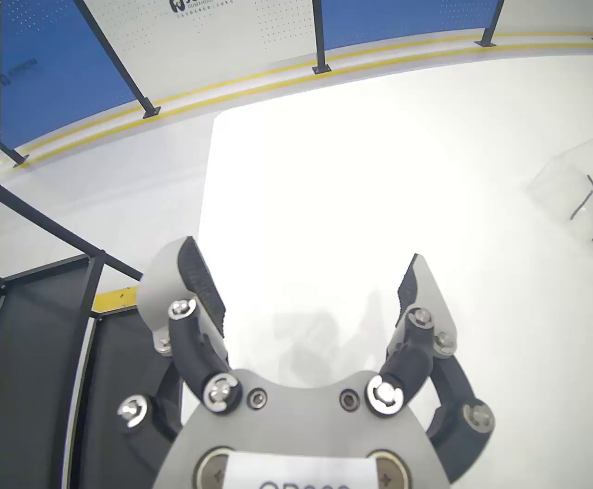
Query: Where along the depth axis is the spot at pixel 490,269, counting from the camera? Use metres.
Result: 0.2
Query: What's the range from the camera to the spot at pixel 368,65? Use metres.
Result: 1.6
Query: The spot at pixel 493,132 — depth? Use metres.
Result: 0.3
